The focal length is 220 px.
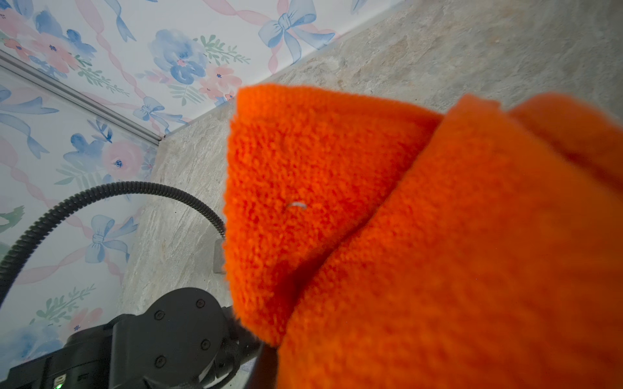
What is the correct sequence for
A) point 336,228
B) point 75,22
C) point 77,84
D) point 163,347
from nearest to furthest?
point 336,228 → point 163,347 → point 75,22 → point 77,84

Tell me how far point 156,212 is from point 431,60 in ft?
2.686

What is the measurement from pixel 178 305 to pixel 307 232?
0.502 feet

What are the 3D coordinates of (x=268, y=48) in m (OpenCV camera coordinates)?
(-0.075, -0.349, 0.557)

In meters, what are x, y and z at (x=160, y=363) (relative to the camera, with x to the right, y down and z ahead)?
(-0.090, 0.103, 0.142)

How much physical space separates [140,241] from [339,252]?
849 millimetres

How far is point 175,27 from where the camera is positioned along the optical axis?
1.710 feet

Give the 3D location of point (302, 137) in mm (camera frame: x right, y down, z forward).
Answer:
(1, -14, 58)

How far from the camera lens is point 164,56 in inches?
23.17

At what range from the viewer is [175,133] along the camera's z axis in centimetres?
81.1

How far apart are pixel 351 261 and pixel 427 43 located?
0.478 m

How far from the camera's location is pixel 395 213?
57mm

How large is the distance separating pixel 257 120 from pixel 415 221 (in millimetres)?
48

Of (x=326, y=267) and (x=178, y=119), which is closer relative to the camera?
(x=326, y=267)

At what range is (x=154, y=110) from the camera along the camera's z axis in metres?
0.764

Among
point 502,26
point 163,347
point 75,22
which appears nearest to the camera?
point 163,347

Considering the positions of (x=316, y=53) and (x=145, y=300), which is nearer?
(x=316, y=53)

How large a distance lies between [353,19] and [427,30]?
17.1 centimetres

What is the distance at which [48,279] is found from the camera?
0.601 meters

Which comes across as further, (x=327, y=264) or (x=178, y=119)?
(x=178, y=119)

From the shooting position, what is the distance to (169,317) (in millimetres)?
158

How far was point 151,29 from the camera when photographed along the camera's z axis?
530mm

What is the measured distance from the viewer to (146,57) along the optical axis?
23.37 inches
